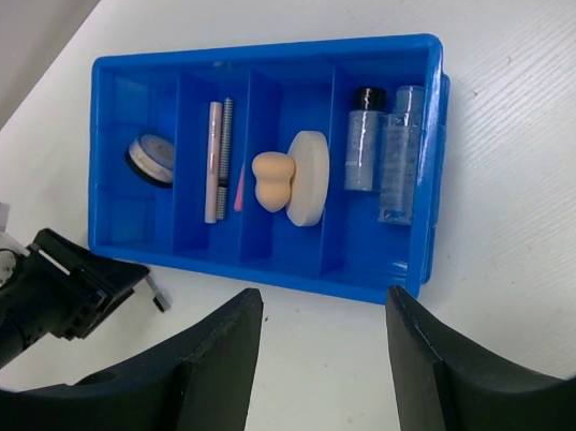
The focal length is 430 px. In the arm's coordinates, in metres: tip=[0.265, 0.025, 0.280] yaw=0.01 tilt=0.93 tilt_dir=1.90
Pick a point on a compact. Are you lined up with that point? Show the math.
Compact: pixel (149, 157)
Going straight down, the gripper lands at: (426, 261)
Offset right in the picture ≈ -0.284 m
Offset up in the picture ≈ 0.104 m
Picture right, in the arm's axes = (cos(yaw), sin(yaw)) = (cos(0.01), sin(0.01)) = (1.000, 0.010)
Picture up, in the arm's axes = (-sin(yaw), cos(yaw)) = (-0.010, 1.000)
Move = offset right × picture right + offset up × picture up = -0.284 × (1.000, 0.010) + 0.104 × (-0.010, 1.000) = (-0.285, 0.101) m
Goal = tip + move = (0.265, 0.025) + (-0.285, 0.101) = (-0.020, 0.126) m
Length of the move = √((-0.285)² + 0.101²) = 0.302 m
Lined up (within 0.02 m)? 0.302 ≥ 0.02, so no
